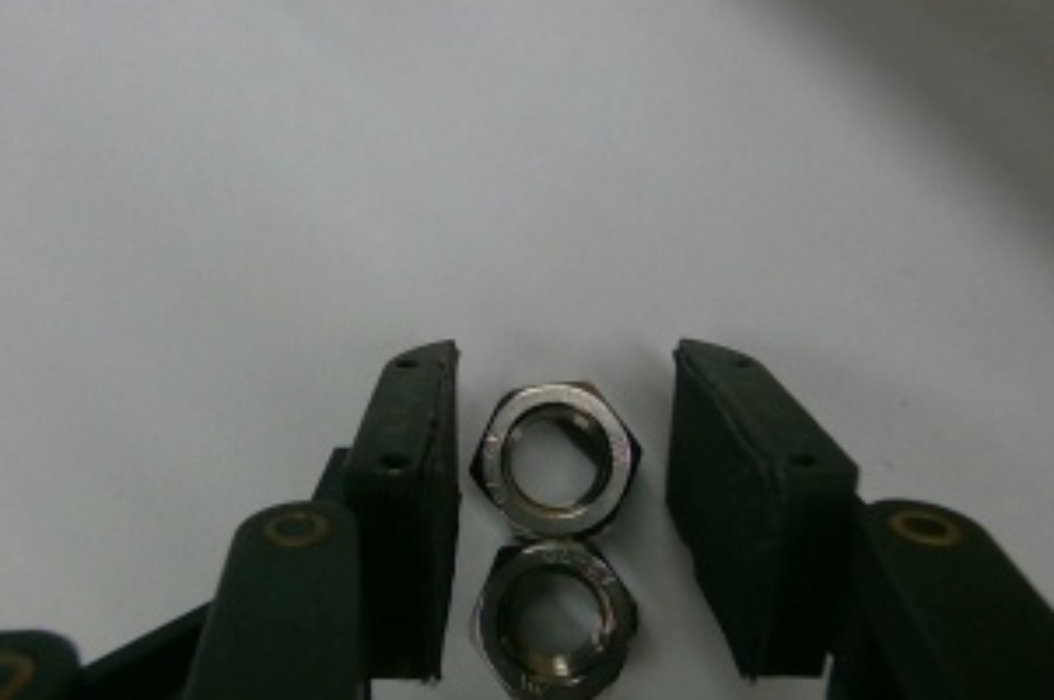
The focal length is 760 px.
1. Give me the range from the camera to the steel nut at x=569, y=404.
9.7 centimetres.
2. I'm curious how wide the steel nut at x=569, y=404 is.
Probably around 1.8 centimetres.
